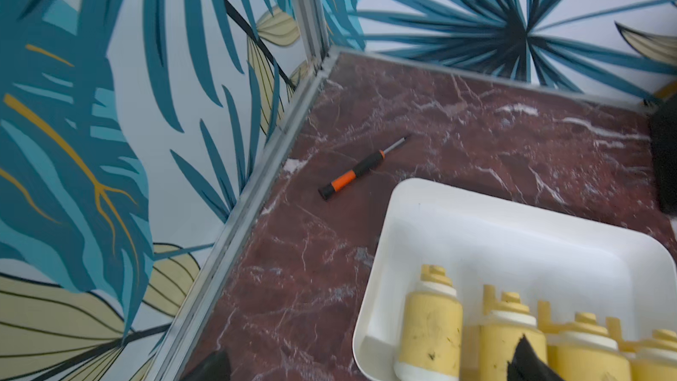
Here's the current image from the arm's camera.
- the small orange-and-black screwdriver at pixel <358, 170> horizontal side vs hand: left
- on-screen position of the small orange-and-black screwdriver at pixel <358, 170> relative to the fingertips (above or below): above
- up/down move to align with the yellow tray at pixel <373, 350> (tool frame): down: 16.3 centimeters
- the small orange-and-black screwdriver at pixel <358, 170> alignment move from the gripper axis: left: 1.1 centimeters and down: 4.5 centimeters
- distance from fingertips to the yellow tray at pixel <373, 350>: 20.6 centimeters
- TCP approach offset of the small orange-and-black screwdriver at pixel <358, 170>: 27.4 centimeters
